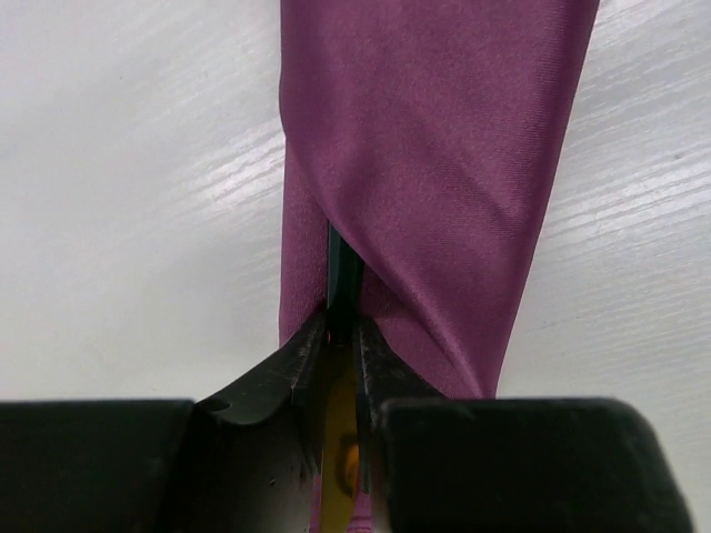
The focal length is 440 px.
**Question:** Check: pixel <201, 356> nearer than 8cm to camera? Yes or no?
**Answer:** no

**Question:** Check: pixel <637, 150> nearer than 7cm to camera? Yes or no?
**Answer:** no

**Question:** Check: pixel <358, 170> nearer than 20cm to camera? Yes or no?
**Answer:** yes

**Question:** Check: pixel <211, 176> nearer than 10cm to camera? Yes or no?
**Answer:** no

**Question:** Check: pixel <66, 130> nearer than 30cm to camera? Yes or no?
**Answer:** yes

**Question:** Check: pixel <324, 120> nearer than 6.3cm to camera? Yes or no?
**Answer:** no

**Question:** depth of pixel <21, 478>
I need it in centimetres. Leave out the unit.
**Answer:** 3.0

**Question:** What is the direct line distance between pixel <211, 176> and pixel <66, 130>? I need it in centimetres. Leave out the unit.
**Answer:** 5.7

